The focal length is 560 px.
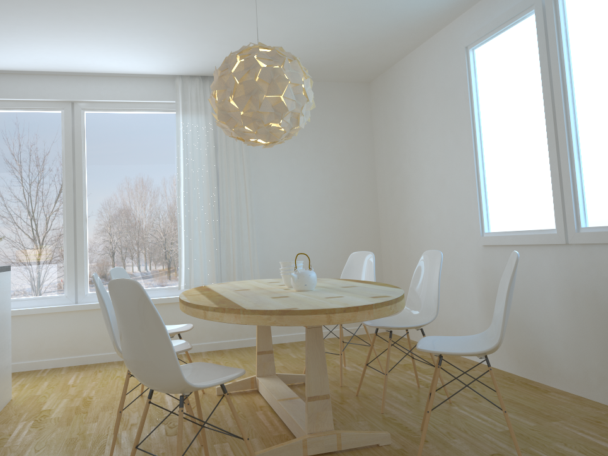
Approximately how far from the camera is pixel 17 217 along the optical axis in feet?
16.9

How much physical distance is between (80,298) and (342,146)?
9.85 feet

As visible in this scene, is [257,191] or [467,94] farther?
[257,191]

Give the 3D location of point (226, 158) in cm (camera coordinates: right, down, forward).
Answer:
(-78, -69, 553)

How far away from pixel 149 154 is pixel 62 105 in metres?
0.92

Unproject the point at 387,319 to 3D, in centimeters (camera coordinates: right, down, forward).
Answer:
(55, 60, 370)

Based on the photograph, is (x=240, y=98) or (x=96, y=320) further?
(x=96, y=320)

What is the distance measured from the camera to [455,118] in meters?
4.47

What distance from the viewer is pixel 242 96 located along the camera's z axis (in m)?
3.11

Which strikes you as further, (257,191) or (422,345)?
(257,191)

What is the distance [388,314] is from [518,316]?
1.81 meters

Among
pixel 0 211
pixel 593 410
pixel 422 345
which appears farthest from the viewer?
pixel 0 211

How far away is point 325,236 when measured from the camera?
587 cm

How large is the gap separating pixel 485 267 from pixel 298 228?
7.05ft

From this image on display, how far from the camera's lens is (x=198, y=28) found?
14.0 feet

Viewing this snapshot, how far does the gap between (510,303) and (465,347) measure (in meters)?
0.35

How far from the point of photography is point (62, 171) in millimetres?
5272

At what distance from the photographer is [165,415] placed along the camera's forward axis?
11.4ft

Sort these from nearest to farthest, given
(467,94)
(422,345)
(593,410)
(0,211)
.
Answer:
(422,345), (593,410), (467,94), (0,211)

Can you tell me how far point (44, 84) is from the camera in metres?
5.17

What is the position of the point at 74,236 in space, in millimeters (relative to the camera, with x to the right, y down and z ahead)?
(-2165, 75, 5280)

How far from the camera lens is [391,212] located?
5737 mm

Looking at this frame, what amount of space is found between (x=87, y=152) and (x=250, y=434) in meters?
3.44
